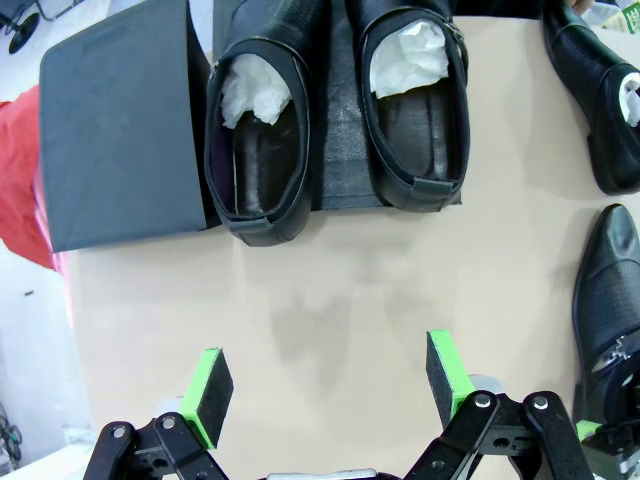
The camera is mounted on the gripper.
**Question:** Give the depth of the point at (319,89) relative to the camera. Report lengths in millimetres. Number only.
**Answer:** 246

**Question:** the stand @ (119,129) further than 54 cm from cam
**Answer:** no

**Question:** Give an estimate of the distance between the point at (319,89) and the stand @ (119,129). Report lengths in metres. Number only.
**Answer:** 0.212

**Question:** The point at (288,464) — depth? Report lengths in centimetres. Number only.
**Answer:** 35.2

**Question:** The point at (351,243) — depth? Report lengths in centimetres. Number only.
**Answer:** 36.5

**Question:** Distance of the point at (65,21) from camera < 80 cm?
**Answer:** no

